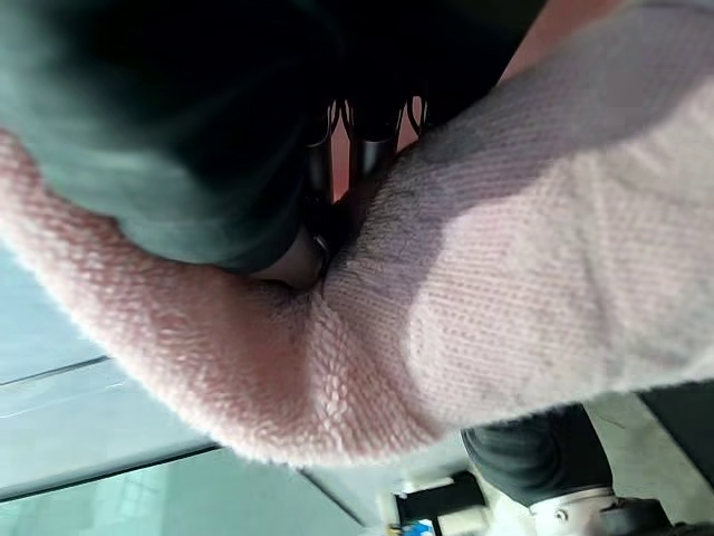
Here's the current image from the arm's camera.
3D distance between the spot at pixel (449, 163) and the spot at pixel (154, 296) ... 0.072 meters
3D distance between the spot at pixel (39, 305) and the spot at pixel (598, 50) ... 0.350 meters
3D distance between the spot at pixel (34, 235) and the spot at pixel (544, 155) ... 0.103 meters
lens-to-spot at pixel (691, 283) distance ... 0.066 meters
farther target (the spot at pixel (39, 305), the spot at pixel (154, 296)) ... The spot at pixel (39, 305)
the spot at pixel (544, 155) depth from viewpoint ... 0.075 meters
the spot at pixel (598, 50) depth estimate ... 0.070 meters
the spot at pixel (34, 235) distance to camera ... 0.065 meters
